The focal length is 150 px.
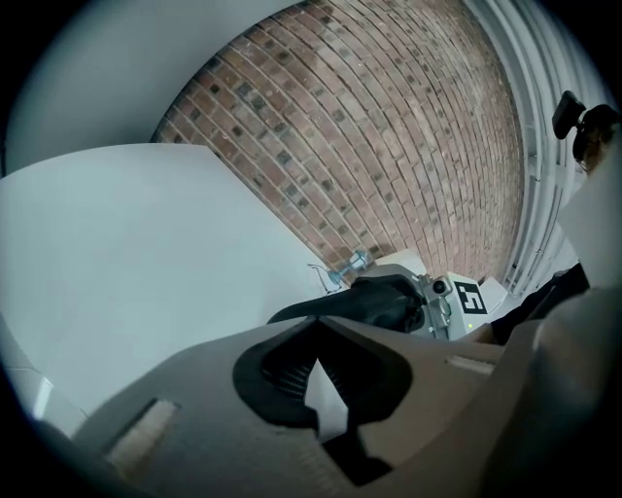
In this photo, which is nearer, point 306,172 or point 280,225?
point 306,172

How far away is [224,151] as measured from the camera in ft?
1.376

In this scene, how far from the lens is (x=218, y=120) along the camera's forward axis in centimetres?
35.9

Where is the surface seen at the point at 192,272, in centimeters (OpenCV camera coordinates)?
(-17.1, 4.1, 17.2)

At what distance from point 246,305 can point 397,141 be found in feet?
2.262

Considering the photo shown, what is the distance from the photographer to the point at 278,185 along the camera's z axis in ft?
1.654

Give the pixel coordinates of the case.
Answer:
(383, 301)

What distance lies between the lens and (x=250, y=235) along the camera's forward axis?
344 mm

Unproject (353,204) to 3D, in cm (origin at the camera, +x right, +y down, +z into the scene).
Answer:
(15.9, -15.8, 56.4)

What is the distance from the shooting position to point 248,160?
1.467 feet

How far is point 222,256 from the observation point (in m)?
0.235

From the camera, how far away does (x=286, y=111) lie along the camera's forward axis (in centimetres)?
37.8

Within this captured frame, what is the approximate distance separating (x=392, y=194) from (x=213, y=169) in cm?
65.3

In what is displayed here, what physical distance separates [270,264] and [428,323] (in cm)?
32.6

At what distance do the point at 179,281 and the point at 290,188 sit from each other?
1.490ft

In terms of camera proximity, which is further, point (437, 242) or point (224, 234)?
point (437, 242)

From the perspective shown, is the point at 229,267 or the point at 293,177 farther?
the point at 293,177

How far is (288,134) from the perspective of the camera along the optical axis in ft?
1.375
